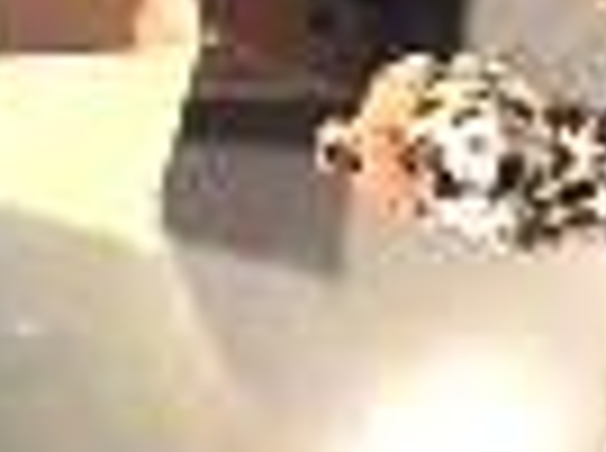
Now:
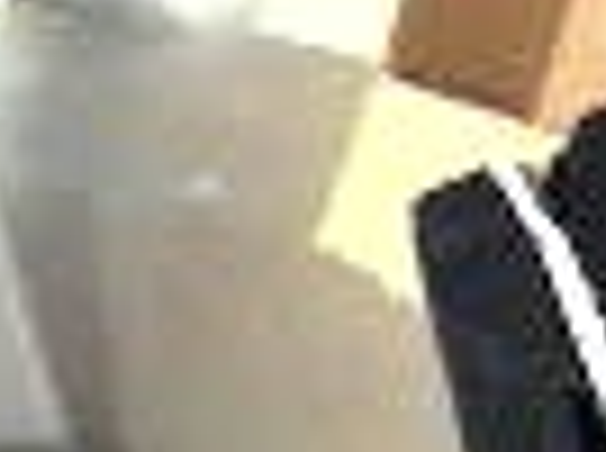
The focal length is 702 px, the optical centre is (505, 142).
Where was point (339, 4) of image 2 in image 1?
out of view
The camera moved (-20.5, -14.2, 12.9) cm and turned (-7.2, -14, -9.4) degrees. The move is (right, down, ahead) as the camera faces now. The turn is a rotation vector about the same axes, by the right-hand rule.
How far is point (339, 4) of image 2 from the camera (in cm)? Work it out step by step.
In image 1: out of view, so can't triangulate
Estimated depth: about 44.1 cm
